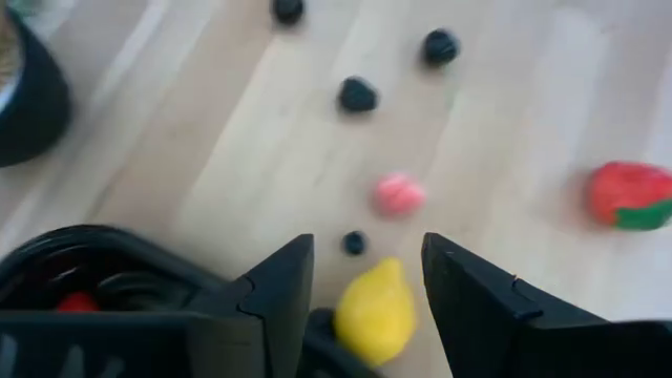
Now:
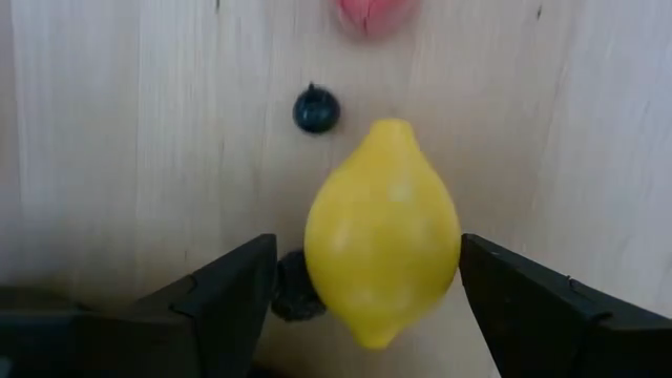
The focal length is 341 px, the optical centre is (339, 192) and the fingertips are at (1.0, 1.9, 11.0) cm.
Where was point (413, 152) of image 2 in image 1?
[399, 280]
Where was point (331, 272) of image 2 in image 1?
[349, 328]
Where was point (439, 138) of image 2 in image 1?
[414, 275]
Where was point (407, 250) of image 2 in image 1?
[389, 329]
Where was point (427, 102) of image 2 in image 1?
[410, 254]
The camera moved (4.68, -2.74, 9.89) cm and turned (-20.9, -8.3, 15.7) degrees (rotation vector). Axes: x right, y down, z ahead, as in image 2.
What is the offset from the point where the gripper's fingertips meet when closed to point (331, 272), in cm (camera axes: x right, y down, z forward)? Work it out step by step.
Same point in image 1: (349, 328)
Lens distortion: small
Corrected for the turn = (349, 328) rotated by (20.9, 8.3, -15.7) degrees = (415, 186)
Parallax in y = 186 - 272 = -86 px
Pixels from centre = 186 - 192 = -6 px
Depth = (focal length · move down - pixels from centre · move ahead) / parallax = (341 · (-2.74) - (-6) · 9.89) / (-86) = (-934.34 - (-59.34)) / (-86) = -875 / (-86) = 10.2 cm
Right of the camera = (x - centre x) · depth / focal length = (331 - 339) · 10.2 / 341 = -0.2 cm
Down from the camera = (y - centre y) · depth / focal length = (272 - 192) · 10.2 / 341 = 2.4 cm
From the fingertips = (right, down, depth) - fingertips = (-0.2, 2.4, 10.2) - (1.0, 1.9, 11.0) = (-1.2, 0.5, -0.8) cm
Would the fingertips close on that exact spot? yes
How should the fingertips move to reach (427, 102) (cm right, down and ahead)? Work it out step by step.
Same point in image 1: (410, 254)
Lens distortion: small
Corrected for the turn = (410, 254) rotated by (20.9, 8.3, -15.7) degrees = (462, 99)
Parallax in x = 462 - 427 = 35 px
Pixels from centre = 462 - 339 = 123 px
Depth = (focal length · move right - pixels from centre · move ahead) / parallax = (341 · 4.68 - 123 · 9.89) / 35 = (1595.88 - 1216.47) / 35 = 379.41 / 35 = 10.8 cm
Right of the camera = (x - centre x) · depth / focal length = (427 - 339) · 10.8 / 341 = 2.8 cm
Down from the camera = (y - centre y) · depth / focal length = (102 - 192) · 10.8 / 341 = -2.9 cm
From the fingertips = (right, down, depth) - fingertips = (2.8, -2.9, 10.8) - (1.0, 1.9, 11.0) = (1.8, -4.8, -0.2) cm
Would the fingertips close on that exact spot? no
